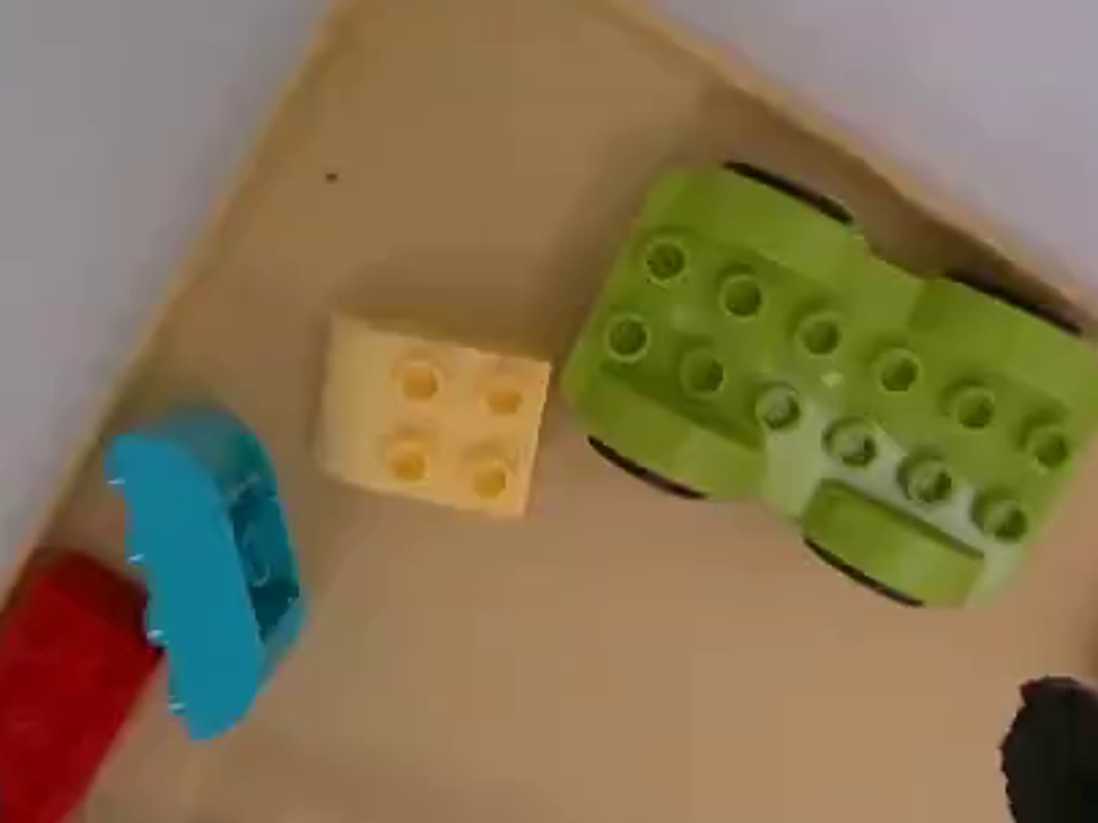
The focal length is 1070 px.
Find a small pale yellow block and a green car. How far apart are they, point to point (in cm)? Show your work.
Small pale yellow block: pixel (428, 416), depth ~ 21.9 cm
Green car: pixel (911, 414), depth ~ 20.5 cm
Difference across the image ~ 9.5 cm
Depth difference = 21.9 - 20.5 = 1.4 cm
Total distance = sqrt(difference across the image**2 + depth difference**2) = sqrt(9.5**2 + 1.4**2) = 9.6 cm
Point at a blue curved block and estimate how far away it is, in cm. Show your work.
Position in the image: (210, 544)
Edge pixels: (175, 412), (249, 707)
Size in the image = sqrt((249 - 175)**2 + (707 - 412)**2) = 304 px
Physical size ~ 6.4 cm
Depth = focal length * physical size / size in the image = 1070 * 6.4 / 304 = 22.5 cm
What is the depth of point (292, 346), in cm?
24.0
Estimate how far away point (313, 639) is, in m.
0.25
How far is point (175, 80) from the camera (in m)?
0.23
